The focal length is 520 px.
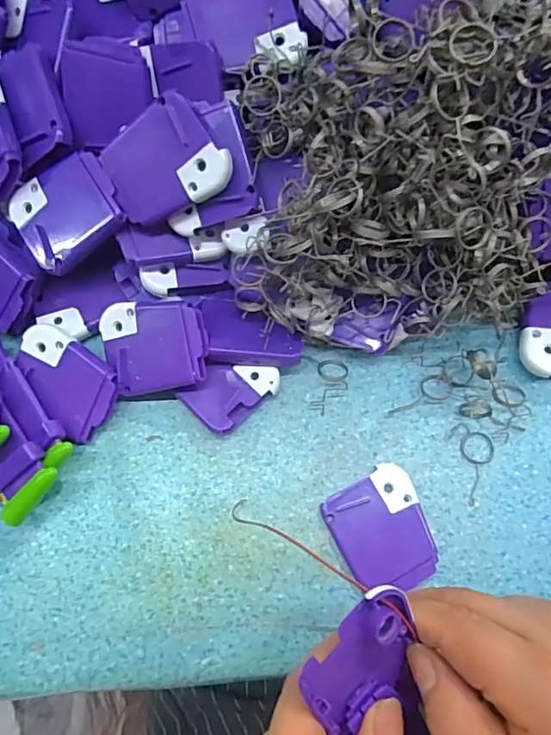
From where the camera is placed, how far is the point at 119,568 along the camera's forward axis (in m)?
0.284

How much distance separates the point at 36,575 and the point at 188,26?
0.308 meters

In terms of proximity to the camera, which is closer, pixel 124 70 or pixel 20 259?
pixel 124 70

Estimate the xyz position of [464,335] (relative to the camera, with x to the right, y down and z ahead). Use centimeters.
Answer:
(11.7, -2.0, 32.2)

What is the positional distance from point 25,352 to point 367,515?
21.2 centimetres

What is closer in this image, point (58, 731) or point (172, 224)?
point (172, 224)

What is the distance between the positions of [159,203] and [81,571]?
203 millimetres

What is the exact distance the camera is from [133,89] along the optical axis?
26.6 cm

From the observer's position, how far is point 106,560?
285 mm

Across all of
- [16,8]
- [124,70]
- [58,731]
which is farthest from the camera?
[58,731]

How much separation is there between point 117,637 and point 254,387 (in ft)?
0.493

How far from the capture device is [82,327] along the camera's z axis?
0.307 meters

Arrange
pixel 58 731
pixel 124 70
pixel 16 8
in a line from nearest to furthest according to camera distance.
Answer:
pixel 124 70 < pixel 16 8 < pixel 58 731

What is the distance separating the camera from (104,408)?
0.290m

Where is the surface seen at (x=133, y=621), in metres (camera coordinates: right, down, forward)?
(-0.075, 0.135, 0.275)

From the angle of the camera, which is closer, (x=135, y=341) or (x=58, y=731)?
(x=135, y=341)

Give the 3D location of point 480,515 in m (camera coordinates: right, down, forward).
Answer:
(0.116, 0.083, 0.293)

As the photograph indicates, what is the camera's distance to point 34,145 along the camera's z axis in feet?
0.897

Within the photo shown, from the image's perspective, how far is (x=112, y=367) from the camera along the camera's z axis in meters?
0.293

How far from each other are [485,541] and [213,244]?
0.226m

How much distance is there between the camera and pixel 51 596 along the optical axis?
0.915 feet

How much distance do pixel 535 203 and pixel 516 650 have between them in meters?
0.209

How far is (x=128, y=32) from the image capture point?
30.3 centimetres
